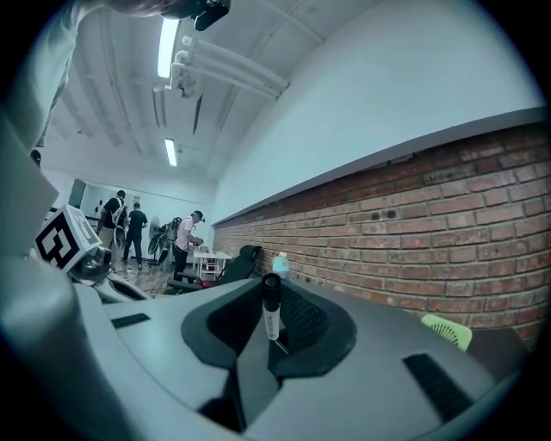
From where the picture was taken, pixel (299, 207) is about 96.1 cm away.
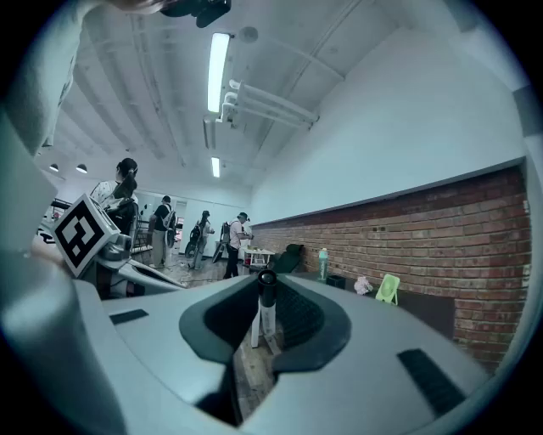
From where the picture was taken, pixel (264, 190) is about 377.9 cm away.
